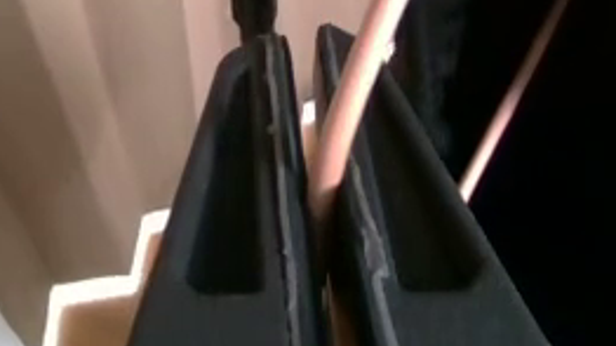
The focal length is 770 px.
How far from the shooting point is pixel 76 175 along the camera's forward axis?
113.8 centimetres

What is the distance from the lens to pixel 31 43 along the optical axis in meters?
0.928

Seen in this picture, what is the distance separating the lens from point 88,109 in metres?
1.088

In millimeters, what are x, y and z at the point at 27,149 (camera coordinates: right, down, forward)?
(-389, -34, 1042)

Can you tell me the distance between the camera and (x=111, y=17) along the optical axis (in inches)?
40.14

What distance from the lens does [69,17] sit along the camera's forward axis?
963 millimetres

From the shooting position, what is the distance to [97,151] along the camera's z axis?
3.779 ft

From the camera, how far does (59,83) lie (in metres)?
1.008

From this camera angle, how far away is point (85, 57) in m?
1.031

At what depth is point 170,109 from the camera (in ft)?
4.007

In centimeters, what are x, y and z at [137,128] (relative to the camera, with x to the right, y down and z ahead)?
(-27.0, -7.3, 120.6)
